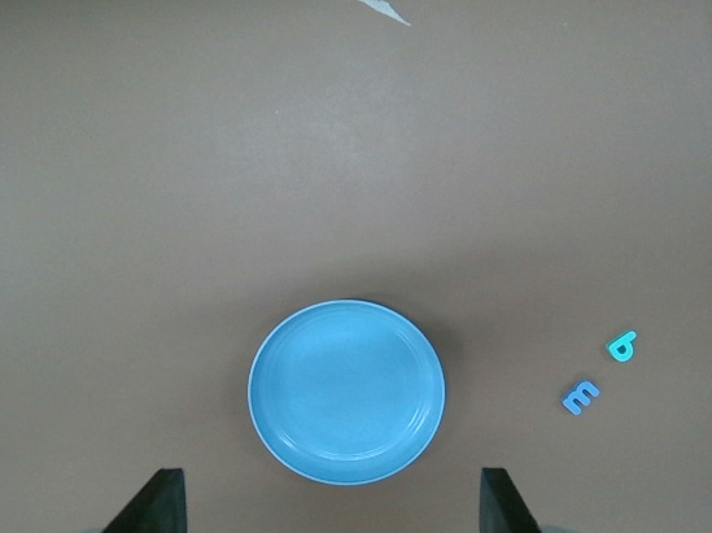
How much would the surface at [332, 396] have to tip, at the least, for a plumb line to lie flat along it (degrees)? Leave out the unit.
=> 89
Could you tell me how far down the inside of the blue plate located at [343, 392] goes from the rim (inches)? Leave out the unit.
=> 0.7
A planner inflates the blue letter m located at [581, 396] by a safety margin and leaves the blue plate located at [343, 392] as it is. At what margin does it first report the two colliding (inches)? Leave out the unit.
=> 5.2
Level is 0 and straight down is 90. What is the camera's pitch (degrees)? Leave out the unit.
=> 82
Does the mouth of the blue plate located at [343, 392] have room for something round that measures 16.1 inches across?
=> no
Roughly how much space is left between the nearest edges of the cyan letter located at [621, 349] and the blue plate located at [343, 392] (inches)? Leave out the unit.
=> 6.9
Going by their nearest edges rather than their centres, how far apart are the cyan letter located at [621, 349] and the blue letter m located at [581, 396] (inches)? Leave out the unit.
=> 1.4
